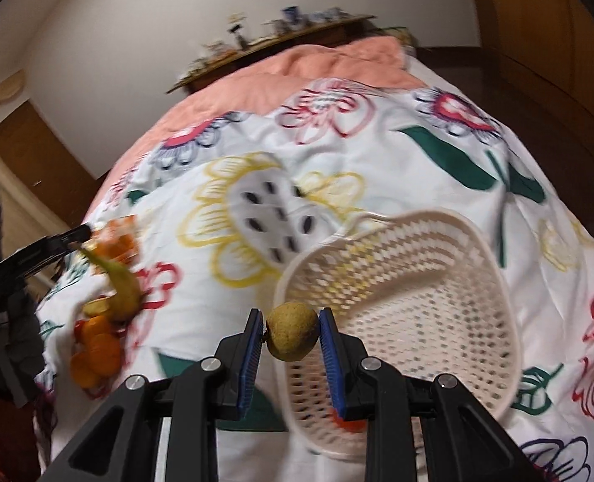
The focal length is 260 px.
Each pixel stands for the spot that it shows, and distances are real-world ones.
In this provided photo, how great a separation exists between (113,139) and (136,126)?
0.456 metres

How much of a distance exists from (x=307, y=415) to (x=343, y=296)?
11.5 cm

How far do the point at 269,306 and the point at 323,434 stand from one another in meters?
0.111

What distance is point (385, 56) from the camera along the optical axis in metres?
0.810

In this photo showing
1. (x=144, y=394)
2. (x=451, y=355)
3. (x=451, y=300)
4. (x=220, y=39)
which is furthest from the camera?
(x=220, y=39)

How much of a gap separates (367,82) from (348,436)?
743 mm

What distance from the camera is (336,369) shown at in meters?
0.079

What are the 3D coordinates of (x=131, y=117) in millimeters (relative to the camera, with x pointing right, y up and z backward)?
(-2069, 1587, -2447)

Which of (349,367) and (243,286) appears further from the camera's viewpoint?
(243,286)

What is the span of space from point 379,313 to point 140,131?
3.506 metres

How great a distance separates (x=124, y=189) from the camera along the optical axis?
49.9cm

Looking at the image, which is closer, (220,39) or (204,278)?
(204,278)

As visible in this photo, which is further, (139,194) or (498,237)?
(139,194)

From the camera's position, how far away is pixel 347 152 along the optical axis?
0.339m

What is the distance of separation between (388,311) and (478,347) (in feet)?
0.305

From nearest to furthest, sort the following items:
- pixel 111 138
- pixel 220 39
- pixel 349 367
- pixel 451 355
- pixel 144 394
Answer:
1. pixel 144 394
2. pixel 349 367
3. pixel 451 355
4. pixel 220 39
5. pixel 111 138

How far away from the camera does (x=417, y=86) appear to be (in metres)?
0.492

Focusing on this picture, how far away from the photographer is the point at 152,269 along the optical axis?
225 millimetres

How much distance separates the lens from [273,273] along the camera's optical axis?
224mm

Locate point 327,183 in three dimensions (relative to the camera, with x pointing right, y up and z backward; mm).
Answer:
(39, 74, -319)

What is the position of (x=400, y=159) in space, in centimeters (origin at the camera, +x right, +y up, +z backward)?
(12.9, 10.2, -28.8)

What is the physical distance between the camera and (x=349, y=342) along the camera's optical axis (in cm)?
9.5

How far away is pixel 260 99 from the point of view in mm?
597
